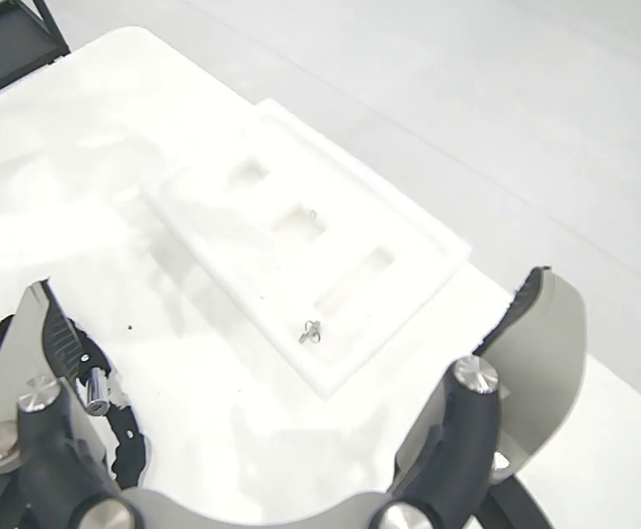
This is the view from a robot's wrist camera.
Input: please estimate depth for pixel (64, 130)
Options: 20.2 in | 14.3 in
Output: 20.2 in
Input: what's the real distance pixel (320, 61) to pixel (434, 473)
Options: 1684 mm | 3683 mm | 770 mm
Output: 1684 mm
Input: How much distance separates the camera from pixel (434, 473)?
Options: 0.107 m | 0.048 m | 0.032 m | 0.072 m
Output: 0.072 m
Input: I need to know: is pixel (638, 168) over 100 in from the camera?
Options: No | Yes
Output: No
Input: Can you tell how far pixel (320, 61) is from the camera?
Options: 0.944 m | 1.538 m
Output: 1.538 m
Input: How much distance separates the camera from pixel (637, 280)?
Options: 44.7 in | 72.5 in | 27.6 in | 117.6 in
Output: 44.7 in
